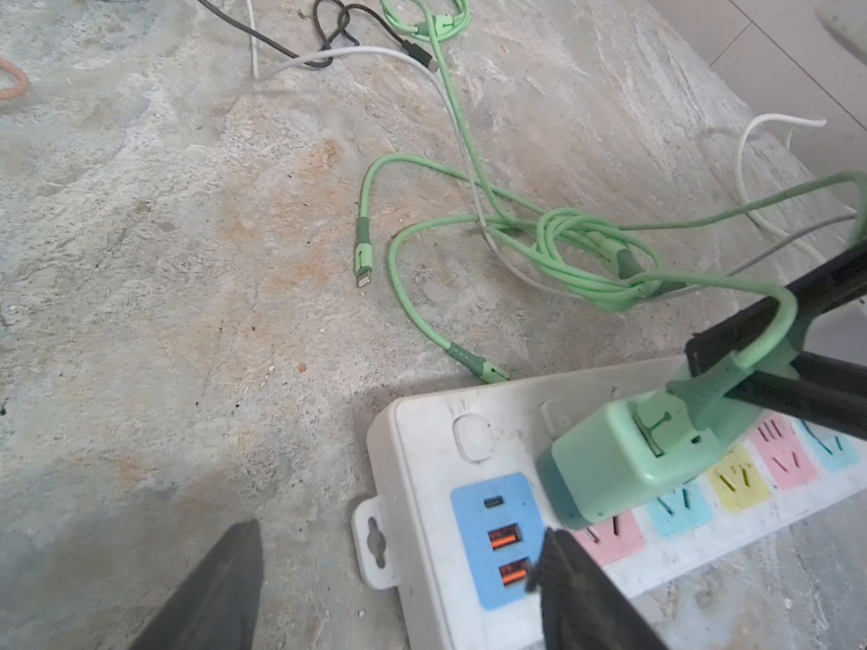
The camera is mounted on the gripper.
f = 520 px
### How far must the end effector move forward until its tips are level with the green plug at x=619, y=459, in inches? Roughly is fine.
Roughly 2 in.

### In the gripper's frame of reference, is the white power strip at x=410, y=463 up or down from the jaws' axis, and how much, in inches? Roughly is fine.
2 in down.

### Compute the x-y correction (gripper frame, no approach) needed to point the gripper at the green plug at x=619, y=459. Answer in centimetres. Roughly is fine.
7 cm right, 4 cm down.

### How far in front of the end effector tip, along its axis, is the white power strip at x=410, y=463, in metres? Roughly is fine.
Roughly 0.07 m.

